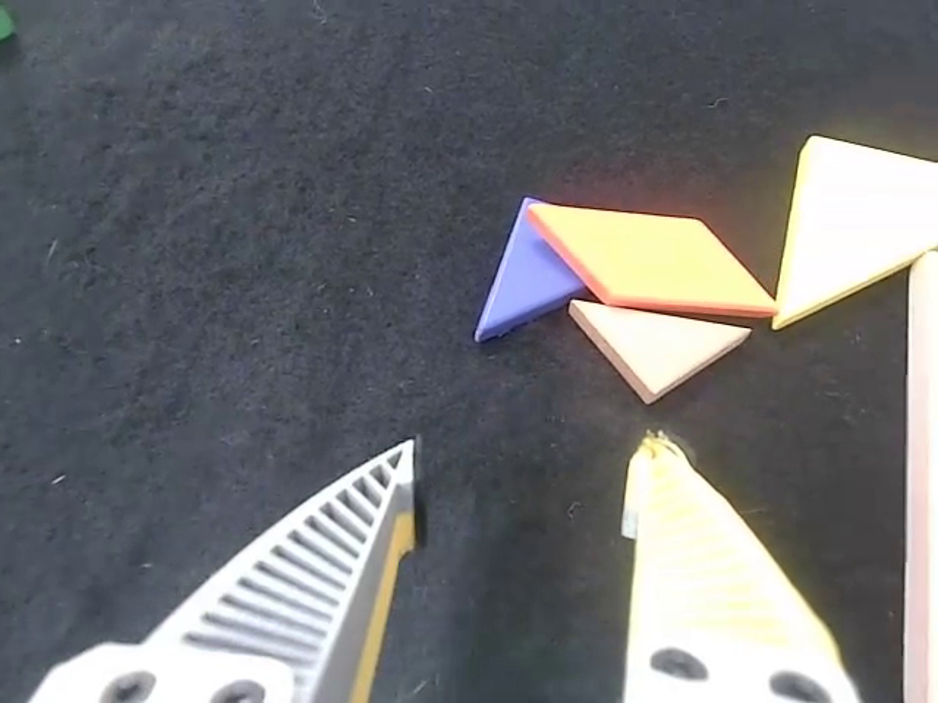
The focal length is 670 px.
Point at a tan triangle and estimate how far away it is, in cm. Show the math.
Location: (657, 346)
Edges: (645, 403), (660, 313)
Size in the image = sqrt((660 - 645)**2 + (403 - 313)**2) = 91 px
Actual size ~ 2.5 cm
Depth = focal length * actual size / size in the image = 670 * 2.5 / 91 = 18.4 cm
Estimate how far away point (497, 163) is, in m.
0.215
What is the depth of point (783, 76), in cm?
22.9
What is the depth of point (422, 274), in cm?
19.8
